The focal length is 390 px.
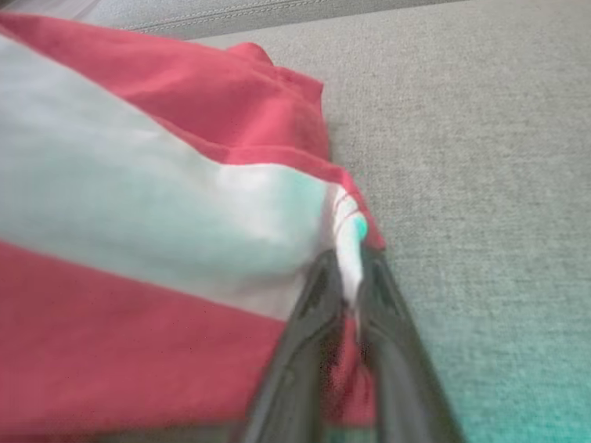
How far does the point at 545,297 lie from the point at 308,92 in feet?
0.33

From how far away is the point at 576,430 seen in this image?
0.07 m

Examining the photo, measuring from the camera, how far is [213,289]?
3.48 inches

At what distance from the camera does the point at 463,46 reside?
0.559 ft

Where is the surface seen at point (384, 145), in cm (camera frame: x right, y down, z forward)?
(3.1, -2.6, 13.1)

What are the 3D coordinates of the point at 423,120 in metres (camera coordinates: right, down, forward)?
(0.046, -0.036, 0.135)

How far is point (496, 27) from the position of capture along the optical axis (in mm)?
179

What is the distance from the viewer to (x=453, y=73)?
153mm

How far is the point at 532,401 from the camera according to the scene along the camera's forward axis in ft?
0.23

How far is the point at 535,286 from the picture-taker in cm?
8.4

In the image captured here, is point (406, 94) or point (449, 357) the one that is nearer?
point (449, 357)

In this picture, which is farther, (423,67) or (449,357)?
(423,67)

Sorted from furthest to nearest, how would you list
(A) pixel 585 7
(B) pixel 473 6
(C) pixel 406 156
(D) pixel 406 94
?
(B) pixel 473 6
(A) pixel 585 7
(D) pixel 406 94
(C) pixel 406 156

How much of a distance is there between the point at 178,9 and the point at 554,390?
19.58 inches

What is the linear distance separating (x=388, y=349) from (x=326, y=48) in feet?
0.58

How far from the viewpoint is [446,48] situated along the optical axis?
17.2cm

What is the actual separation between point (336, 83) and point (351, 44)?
4.5cm

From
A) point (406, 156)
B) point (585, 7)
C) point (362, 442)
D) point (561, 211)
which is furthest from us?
point (585, 7)

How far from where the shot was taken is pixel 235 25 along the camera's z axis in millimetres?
430

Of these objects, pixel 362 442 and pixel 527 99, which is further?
pixel 527 99

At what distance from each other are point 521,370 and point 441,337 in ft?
0.06

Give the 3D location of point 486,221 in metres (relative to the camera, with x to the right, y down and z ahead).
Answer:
(0.052, 0.000, 0.099)

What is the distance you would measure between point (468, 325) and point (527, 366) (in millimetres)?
14
